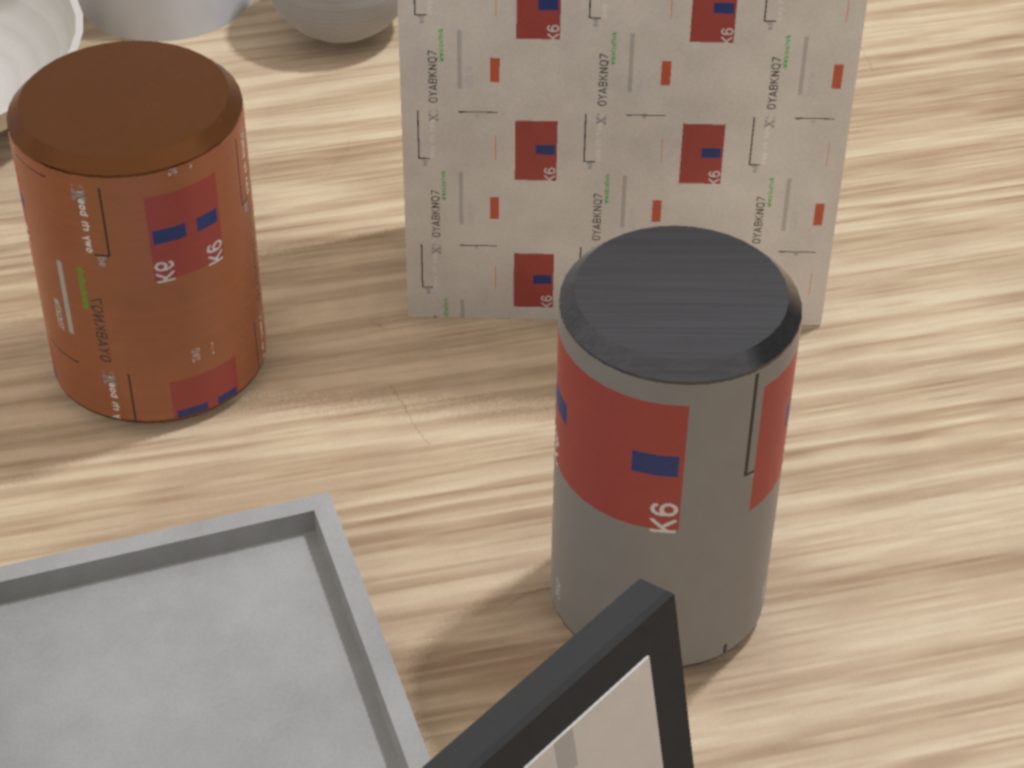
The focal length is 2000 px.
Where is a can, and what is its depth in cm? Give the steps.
Pixel: (671, 428)
Edges: (555, 429), (782, 459)
Apparent size = √((782 - 555)² + (459 - 429)²) = 229 px
Real size ≈ 6.4 cm
Depth = focal length × real size / apparent size = 2000 × 6.4 / 229 = 55.9 cm
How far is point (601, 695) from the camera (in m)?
0.35
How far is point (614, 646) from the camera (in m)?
0.35
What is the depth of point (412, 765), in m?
0.56
